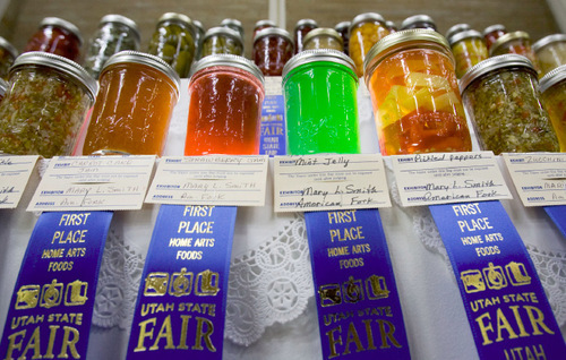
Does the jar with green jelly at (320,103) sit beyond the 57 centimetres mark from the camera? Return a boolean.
false

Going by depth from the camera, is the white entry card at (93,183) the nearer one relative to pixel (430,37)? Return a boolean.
true

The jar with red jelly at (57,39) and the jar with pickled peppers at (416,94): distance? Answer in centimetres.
Roughly 49.9 centimetres in a straight line.

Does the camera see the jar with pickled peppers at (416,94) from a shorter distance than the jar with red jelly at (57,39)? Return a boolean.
true

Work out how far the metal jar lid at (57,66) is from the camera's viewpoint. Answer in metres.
Maybe 0.428 metres.

